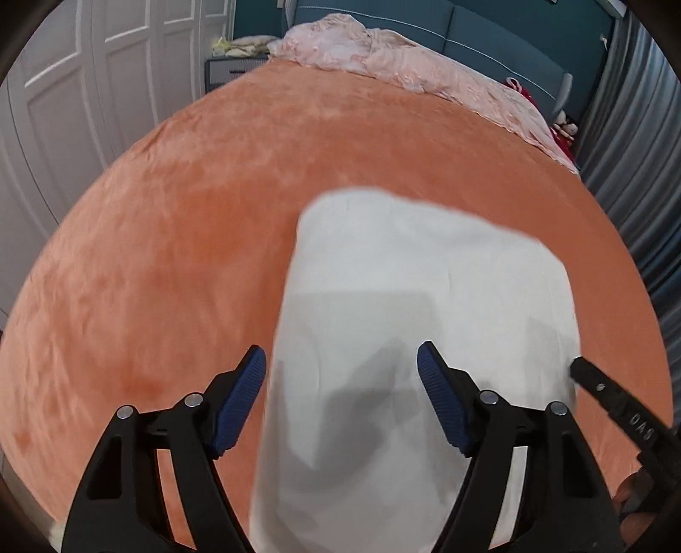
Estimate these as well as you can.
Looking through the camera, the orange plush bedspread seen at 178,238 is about 0.25 m away.
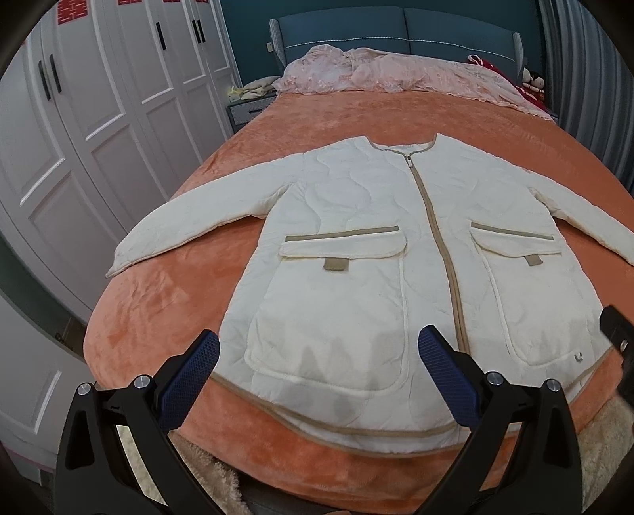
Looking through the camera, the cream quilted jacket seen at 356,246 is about 0.30 m away.
